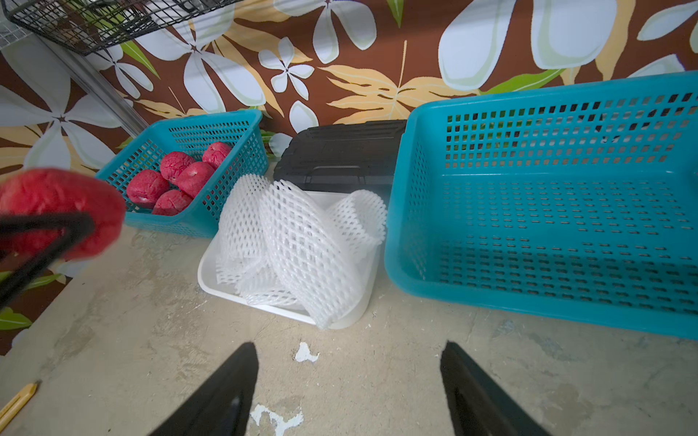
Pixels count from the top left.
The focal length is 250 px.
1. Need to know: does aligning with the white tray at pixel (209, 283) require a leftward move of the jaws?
Yes.
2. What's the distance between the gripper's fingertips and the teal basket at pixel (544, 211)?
~34.3 cm.
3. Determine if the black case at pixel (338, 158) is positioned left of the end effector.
Yes.
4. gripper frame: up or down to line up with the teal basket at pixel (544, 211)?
Down.
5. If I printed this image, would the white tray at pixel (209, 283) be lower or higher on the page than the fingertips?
Higher.
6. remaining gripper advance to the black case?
~32.3 cm.
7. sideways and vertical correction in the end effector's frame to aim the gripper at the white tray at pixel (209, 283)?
18.3 cm left, 12.8 cm down.
